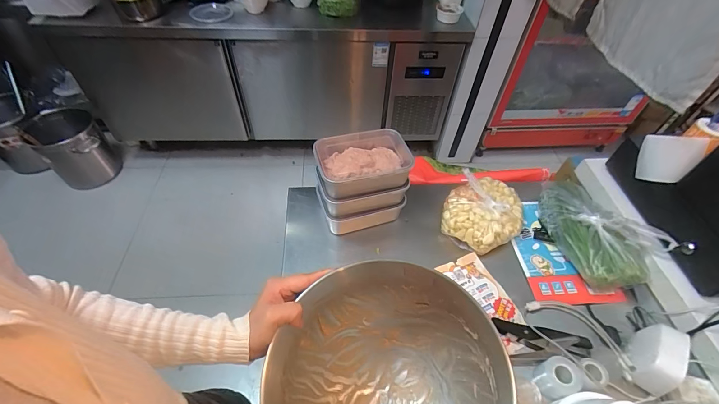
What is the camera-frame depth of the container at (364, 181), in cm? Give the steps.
Edge pixels: (318, 172), (411, 151)
Actual size across the line of sight ≈ 18.7 cm
Size in pixels = √((411 − 318)² + (172 − 151)²) = 95 px
Focal length ≈ 330 px
Depth = focal length × actual size ÷ size in pixels = 330 × 18.7 ÷ 95 = 65.0 cm
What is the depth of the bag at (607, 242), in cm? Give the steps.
Edge pixels: (545, 184), (668, 251)
Actual size across the line of sight ≈ 29.7 cm
Size in pixels = √((668 − 545)² + (251 − 184)²) = 140 px
Depth = focal length × actual size ÷ size in pixels = 330 × 29.7 ÷ 140 = 70.0 cm
